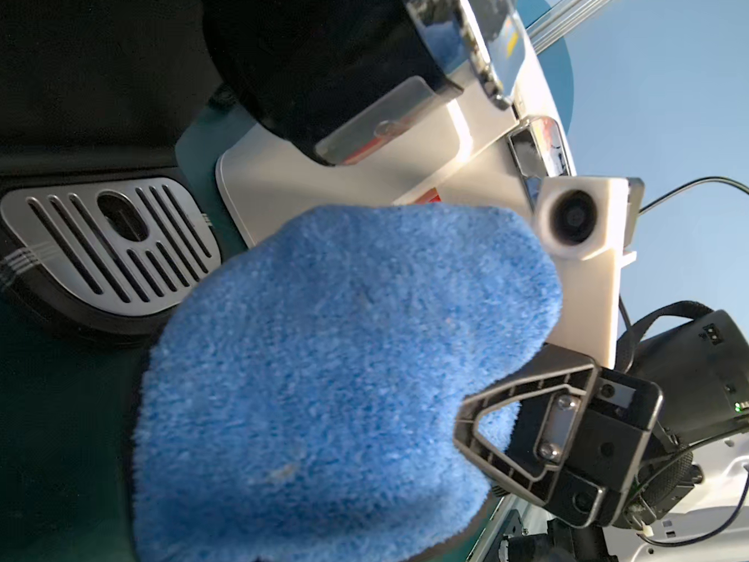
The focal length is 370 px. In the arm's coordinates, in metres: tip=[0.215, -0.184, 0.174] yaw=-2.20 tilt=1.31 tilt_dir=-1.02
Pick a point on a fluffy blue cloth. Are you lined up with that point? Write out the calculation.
Fluffy blue cloth: at (318, 361)
Where the gripper would land if it went straight down: (411, 537)
Offset right in the image ≈ -0.039 m
Offset up in the image ≈ 0.030 m
Image right, in the arm's axes = (cos(yaw), sin(yaw)) = (cos(-2.20), sin(-2.20)) = (-0.589, -0.808)
Image up, in the arm's axes = (-sin(yaw), cos(yaw)) = (0.808, -0.589)
Move = offset right × image right + offset up × image up = -0.039 × (-0.589, -0.808) + 0.030 × (0.808, -0.589) = (0.047, 0.014) m
Goal = tip + move = (0.215, -0.184) + (0.047, 0.014) = (0.262, -0.170) m
Length of the move = √(0.047² + 0.014²) = 0.049 m
Lined up (within 0.02 m)? 0.049 ≥ 0.02, so no
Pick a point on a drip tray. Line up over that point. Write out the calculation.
Drip tray: at (122, 240)
Where the gripper would land if it went straight down: (411, 537)
Offset right in the image ≈ -0.067 m
Offset up in the image ≈ 0.136 m
Image right, in the arm's axes = (cos(yaw), sin(yaw)) = (cos(-2.20), sin(-2.20)) = (-0.589, -0.808)
Image up, in the arm's axes = (-sin(yaw), cos(yaw)) = (0.808, -0.589)
Move = offset right × image right + offset up × image up = -0.067 × (-0.589, -0.808) + 0.136 × (0.808, -0.589) = (0.149, -0.026) m
Goal = tip + move = (0.215, -0.184) + (0.149, -0.026) = (0.364, -0.210) m
Length of the move = √(0.149² + (-0.026)²) = 0.151 m
Already lined up (within 0.02 m)? 0.151 ≥ 0.02, so no
